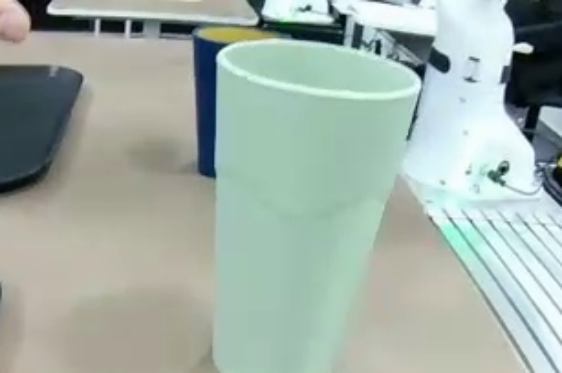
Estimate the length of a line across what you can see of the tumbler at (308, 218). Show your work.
Physical span ≈ 7.3 cm
Opposite edges: (215, 215), (380, 222)
Apparent span = sqrt((380 - 215)^2 + (222 - 215)^2) = 165 px
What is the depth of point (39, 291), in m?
0.39
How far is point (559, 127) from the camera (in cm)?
264.9
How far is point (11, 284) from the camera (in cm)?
38.8
